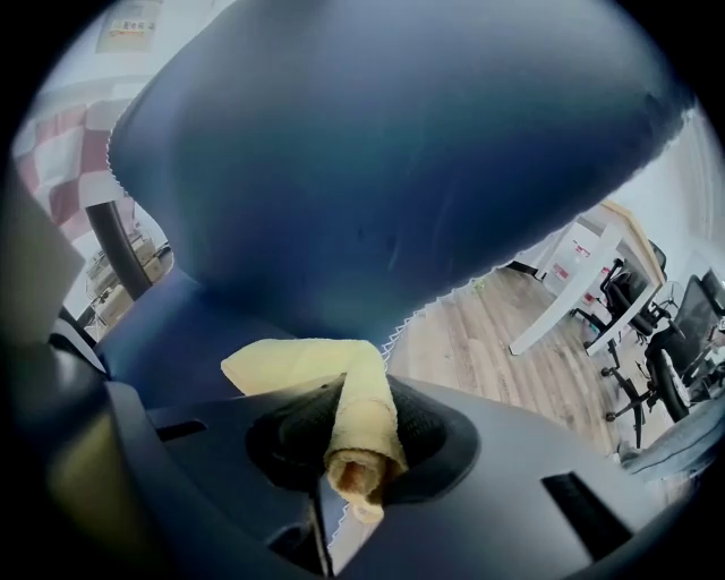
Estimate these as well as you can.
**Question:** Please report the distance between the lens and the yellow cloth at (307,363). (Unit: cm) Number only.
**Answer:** 12.4

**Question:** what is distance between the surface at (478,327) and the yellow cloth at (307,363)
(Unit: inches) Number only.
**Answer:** 37.6

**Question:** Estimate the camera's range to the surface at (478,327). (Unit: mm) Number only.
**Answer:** 811

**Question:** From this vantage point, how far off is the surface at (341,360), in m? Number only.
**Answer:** 0.121

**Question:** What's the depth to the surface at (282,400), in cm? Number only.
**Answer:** 7.0

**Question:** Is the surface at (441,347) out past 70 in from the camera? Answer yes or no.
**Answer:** No

